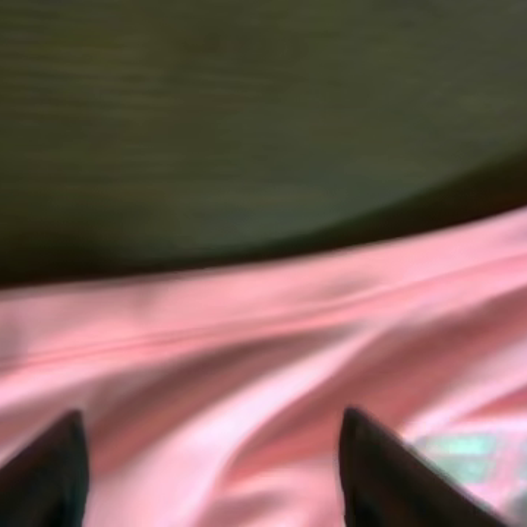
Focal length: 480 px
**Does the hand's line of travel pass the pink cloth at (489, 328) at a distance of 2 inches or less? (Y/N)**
N

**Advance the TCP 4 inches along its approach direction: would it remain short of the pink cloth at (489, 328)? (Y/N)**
N

